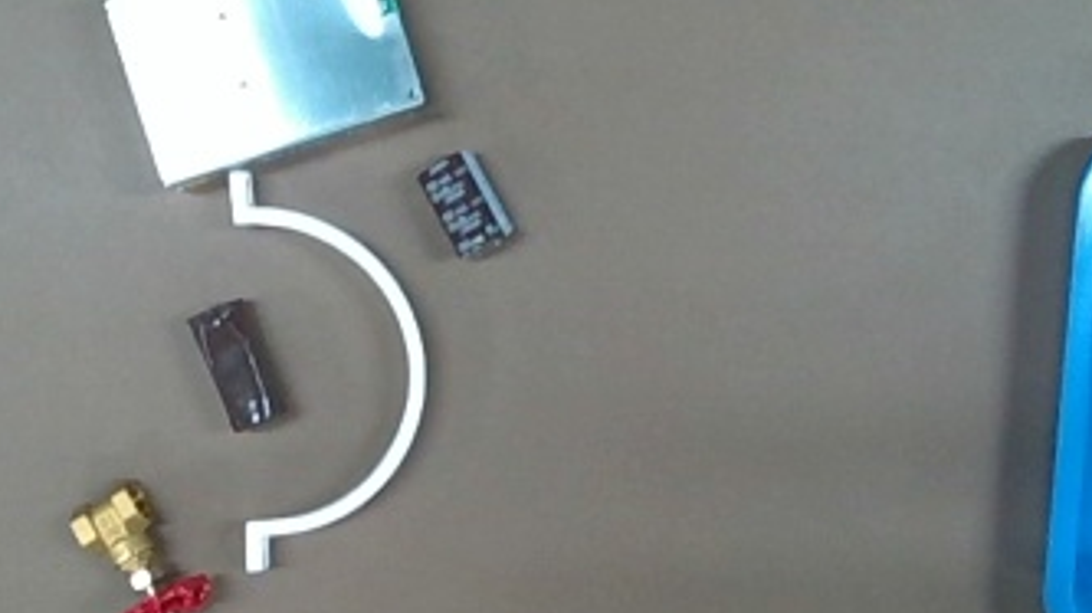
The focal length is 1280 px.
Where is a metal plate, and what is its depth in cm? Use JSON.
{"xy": [263, 40], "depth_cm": 59.4}
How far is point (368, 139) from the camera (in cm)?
63.5
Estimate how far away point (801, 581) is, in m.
0.655
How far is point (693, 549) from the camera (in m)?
0.653
